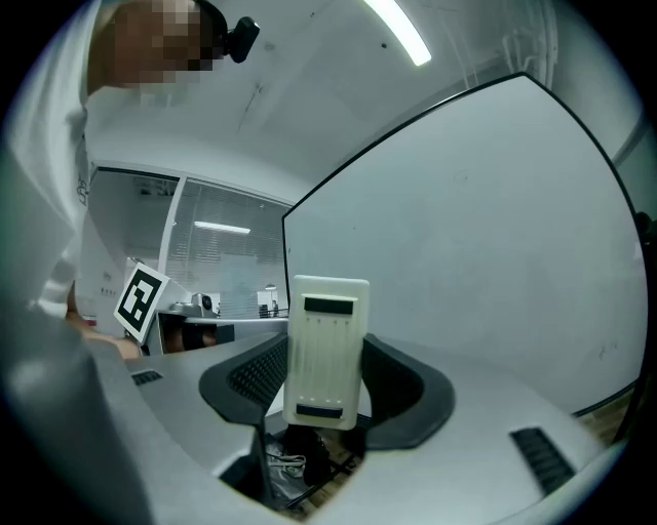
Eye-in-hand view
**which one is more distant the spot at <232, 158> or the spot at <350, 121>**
The spot at <350, 121>.

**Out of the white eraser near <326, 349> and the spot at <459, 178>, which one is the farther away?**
The spot at <459, 178>.

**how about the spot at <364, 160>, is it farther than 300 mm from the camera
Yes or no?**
Yes.

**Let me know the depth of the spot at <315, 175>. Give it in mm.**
Approx. 2174 mm.

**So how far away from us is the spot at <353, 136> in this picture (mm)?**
Approx. 2045 mm.

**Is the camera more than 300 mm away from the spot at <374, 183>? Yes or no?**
Yes.

